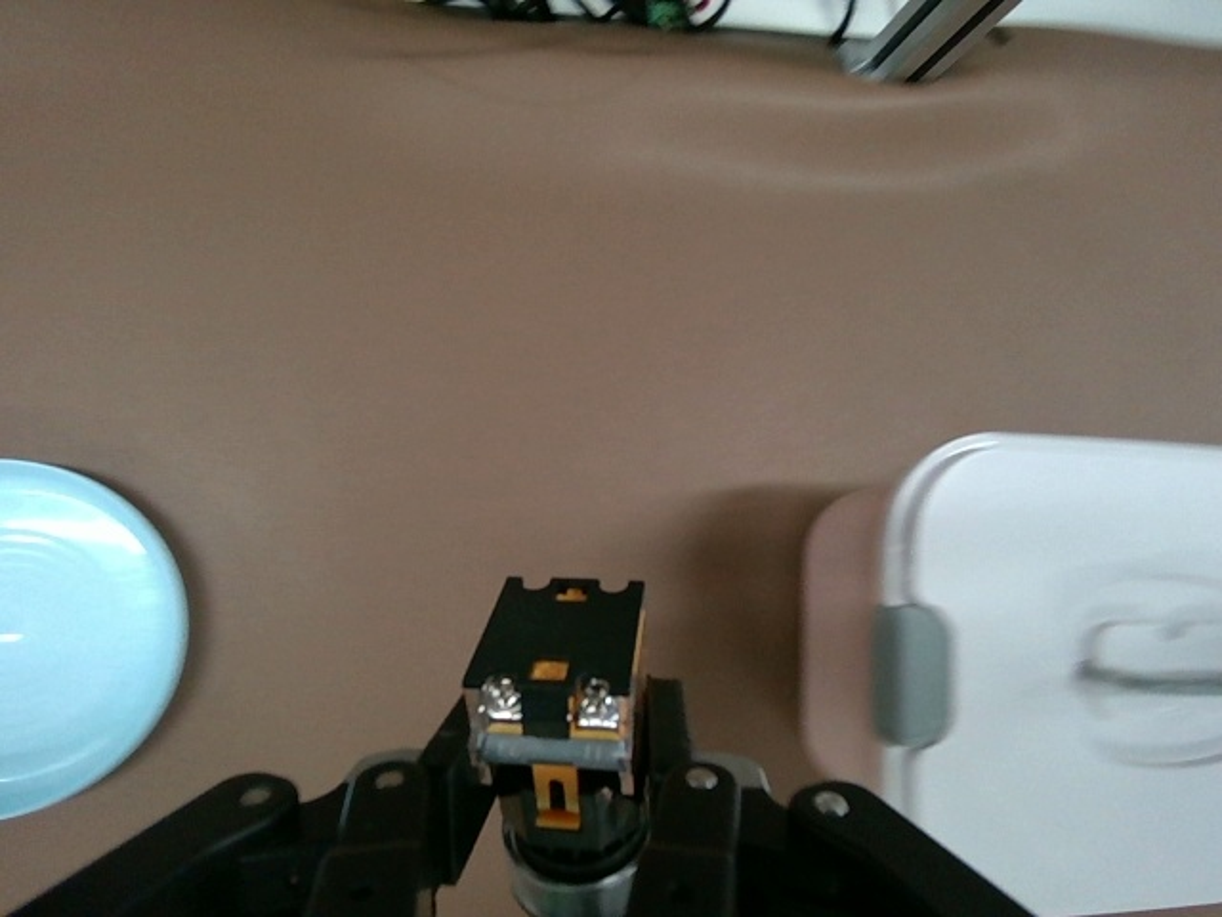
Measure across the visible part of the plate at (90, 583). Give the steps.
Actual span ≈ 15.8 cm
Edges: (93, 482), (93, 782)
Span in pixels = 782 − 482 = 300 px
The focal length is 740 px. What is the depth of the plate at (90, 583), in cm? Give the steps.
Distance from the camera = focal length × actual span / span in pixels = 740 × 15.8 / 300 = 39.0 cm
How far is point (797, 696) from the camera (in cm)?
49.5
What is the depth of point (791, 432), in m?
0.51
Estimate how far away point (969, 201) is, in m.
0.56
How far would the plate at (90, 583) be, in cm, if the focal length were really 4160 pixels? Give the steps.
Distance from the camera = focal length × actual span / span in pixels = 4160 × 15.8 / 300 = 219.1 cm
